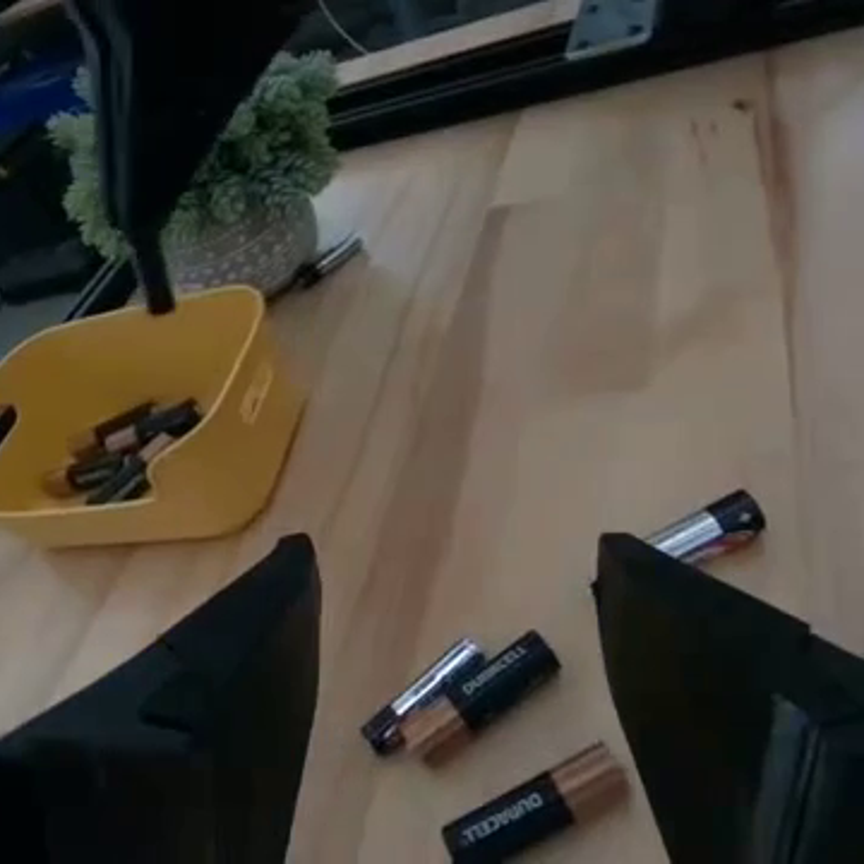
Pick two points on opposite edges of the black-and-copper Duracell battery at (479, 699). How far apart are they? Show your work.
True span ≈ 4.8 cm
Endpoints: (408, 750), (550, 651)
Apparent span = √((550 - 408)² + (750 - 651)²) = 173 px
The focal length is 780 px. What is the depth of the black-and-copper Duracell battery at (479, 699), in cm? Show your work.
Depth = focal length · true span / apparent span = 780 · 4.8 / 173 = 21.6 cm
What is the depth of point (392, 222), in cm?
45.5
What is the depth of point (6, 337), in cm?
272.3
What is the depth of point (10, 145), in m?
2.457
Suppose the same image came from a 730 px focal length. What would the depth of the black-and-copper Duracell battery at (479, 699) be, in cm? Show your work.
Depth = focal length · true span / apparent span = 730 · 4.8 / 173 = 20.3 cm
